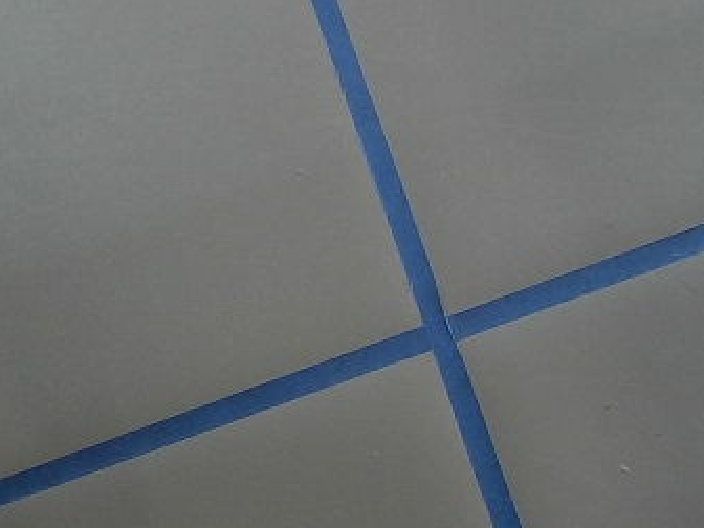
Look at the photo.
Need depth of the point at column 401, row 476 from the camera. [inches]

approx. 14.2 inches

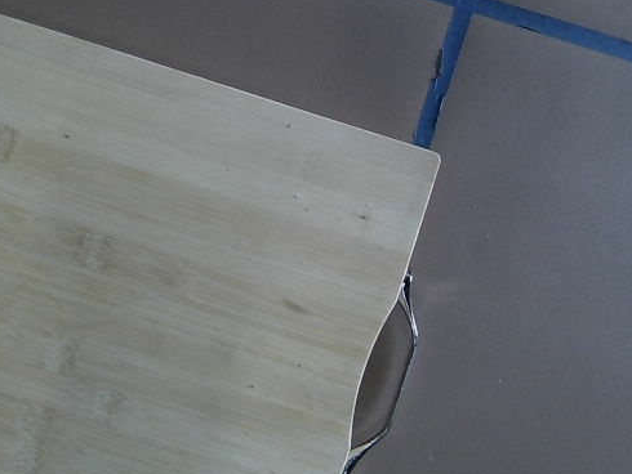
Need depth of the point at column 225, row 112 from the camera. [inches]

approx. 12.3 inches

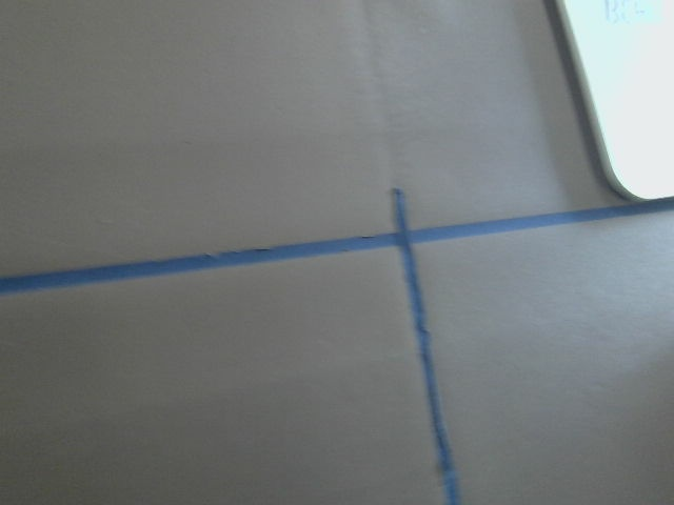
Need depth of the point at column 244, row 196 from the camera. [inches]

approx. 12.8 inches

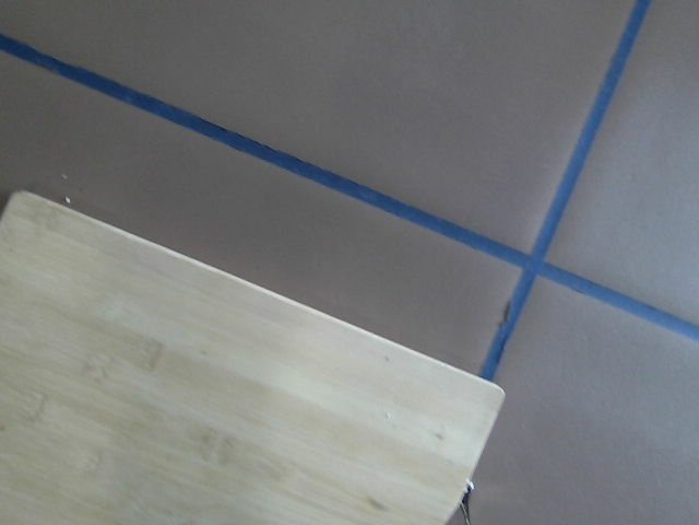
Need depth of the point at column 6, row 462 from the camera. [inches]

approx. 12.4 inches

